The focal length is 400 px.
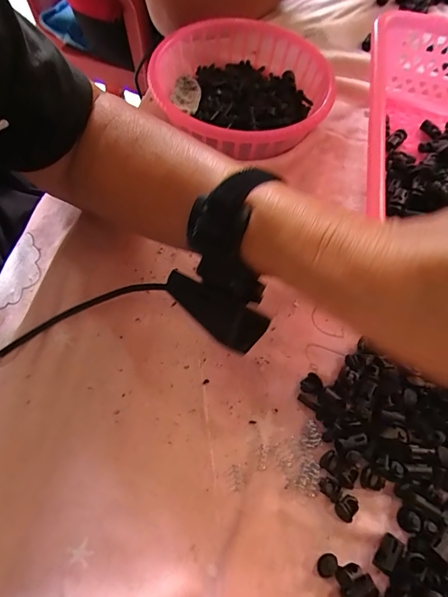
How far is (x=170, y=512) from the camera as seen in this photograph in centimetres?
24.1

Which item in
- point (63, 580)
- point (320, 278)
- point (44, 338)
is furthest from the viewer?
point (44, 338)

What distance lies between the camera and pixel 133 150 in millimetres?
253

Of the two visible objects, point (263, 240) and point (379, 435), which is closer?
point (263, 240)

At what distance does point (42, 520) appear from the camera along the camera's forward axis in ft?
0.769

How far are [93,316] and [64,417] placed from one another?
7.4 cm

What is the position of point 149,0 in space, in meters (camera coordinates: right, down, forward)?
(-0.083, -0.333, 0.446)

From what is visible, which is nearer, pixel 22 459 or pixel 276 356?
pixel 22 459

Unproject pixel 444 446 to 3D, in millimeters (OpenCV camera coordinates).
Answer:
(143, 96, 259)

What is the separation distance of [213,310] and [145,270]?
9.8 cm

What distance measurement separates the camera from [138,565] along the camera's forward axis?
0.743 ft

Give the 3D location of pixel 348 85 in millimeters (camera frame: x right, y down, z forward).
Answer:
(135, -229, 430)

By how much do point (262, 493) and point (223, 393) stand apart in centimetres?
6.7

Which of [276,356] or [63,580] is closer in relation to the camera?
[63,580]

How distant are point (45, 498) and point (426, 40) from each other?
514 millimetres

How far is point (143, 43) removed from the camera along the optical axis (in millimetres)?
623

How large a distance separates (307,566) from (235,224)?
201 mm

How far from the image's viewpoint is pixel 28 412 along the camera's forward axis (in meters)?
0.262

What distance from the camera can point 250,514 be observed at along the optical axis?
0.242 meters

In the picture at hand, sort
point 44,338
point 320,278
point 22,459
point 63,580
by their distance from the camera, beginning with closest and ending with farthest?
point 320,278
point 63,580
point 22,459
point 44,338

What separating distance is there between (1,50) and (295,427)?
11.04 inches

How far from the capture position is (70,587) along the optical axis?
218mm

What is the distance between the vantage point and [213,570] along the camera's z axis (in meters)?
0.228
